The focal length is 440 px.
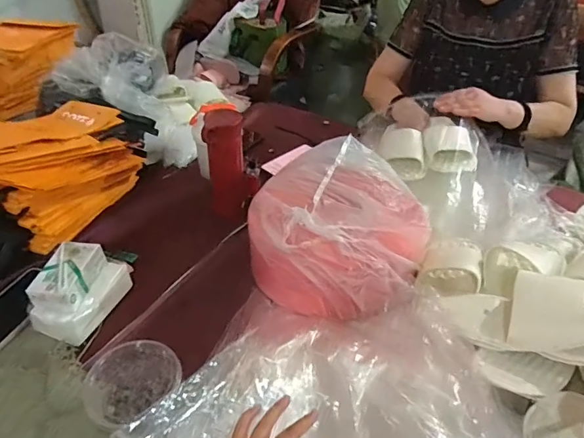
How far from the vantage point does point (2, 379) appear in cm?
60.3

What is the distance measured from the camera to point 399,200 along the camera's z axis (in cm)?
73.1

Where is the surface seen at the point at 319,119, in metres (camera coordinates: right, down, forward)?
(0.073, -0.267, 1.180)

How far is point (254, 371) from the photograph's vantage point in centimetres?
56.8

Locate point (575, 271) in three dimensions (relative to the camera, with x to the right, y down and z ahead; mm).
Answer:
(408, 75, 635)

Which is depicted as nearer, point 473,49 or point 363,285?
point 363,285

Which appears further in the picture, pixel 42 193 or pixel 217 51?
pixel 217 51

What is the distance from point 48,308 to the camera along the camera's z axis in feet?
2.108

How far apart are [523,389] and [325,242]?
29.4cm

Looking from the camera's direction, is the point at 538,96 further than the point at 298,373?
Yes

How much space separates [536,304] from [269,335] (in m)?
0.352

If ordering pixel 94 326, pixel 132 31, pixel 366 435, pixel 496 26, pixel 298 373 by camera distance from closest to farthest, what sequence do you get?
1. pixel 366 435
2. pixel 298 373
3. pixel 94 326
4. pixel 496 26
5. pixel 132 31

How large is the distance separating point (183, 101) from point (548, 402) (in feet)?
3.284

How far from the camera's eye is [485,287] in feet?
2.241

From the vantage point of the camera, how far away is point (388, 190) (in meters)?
0.739

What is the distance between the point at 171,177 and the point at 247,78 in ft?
3.172

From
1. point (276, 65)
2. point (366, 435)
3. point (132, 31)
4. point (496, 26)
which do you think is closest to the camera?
point (366, 435)

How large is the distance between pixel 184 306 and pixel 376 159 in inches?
16.31

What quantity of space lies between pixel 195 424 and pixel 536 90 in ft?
3.336

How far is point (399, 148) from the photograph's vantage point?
36.73 inches

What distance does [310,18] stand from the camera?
70.06 inches

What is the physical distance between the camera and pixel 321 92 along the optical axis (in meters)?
2.122

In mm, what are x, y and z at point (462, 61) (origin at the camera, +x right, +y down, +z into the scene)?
(400, -371, 1039)
